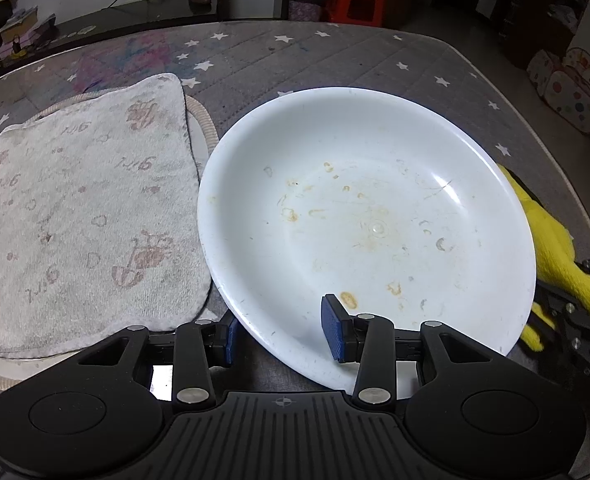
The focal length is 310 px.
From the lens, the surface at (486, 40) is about 264.1 cm away.
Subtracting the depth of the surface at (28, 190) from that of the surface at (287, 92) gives 8.7 cm.
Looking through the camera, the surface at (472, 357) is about 7.5 cm away.
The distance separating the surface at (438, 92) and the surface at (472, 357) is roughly 36.4 cm.
